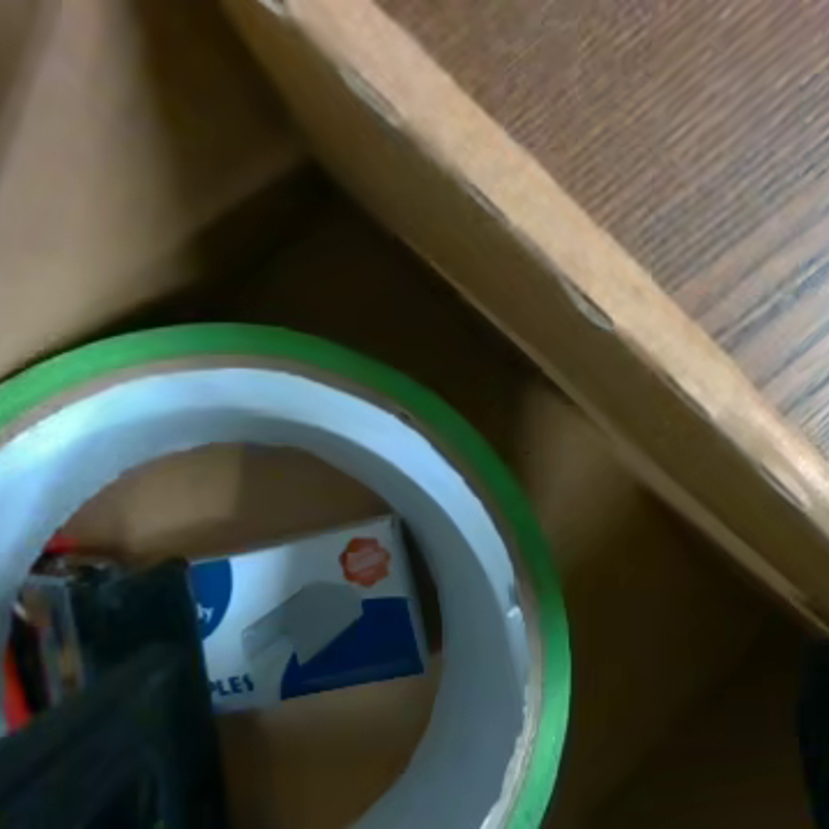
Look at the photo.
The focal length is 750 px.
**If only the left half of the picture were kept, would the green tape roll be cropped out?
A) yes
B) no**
B) no

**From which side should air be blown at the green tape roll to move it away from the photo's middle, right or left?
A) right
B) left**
A) right

